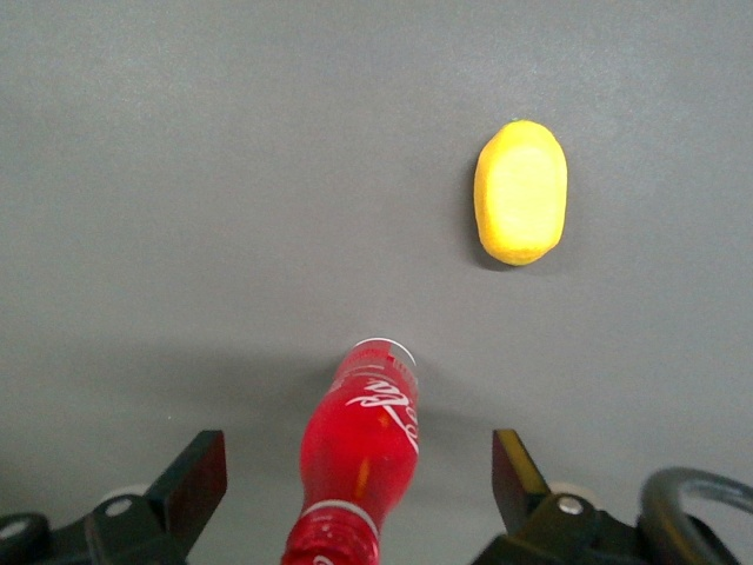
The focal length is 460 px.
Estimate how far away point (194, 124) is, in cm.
29.2
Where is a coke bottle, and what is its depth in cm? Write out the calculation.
Position in the image: (364, 443)
Endpoints: (300, 446), (415, 465)
Size in the image = √((415 - 300)² + (465 - 446)²) = 117 px
True size ≈ 4.7 cm
Depth = focal length × true size / size in the image = 460 × 4.7 / 117 = 18.5 cm
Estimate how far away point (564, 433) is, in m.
0.305
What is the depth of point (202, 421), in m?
0.317
